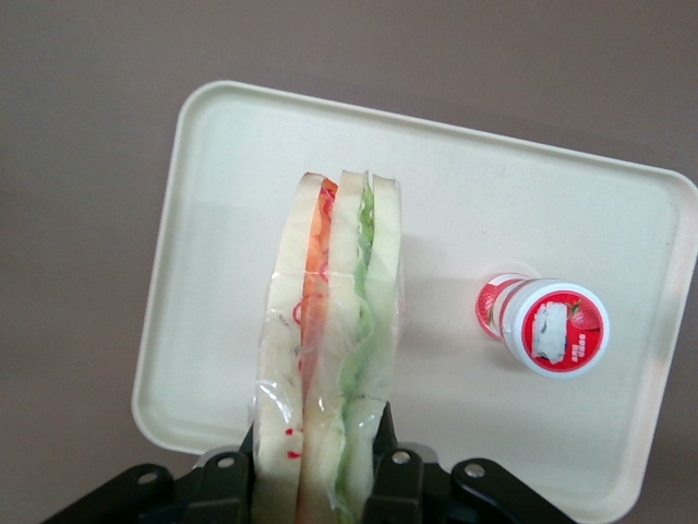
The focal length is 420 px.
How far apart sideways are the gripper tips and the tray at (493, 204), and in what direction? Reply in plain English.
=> Something like 11.3 centimeters right.
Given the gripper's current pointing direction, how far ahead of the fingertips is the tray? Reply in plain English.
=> Close to 14.9 centimeters.
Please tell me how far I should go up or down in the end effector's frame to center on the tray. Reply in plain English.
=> Move 7.3 centimeters up.
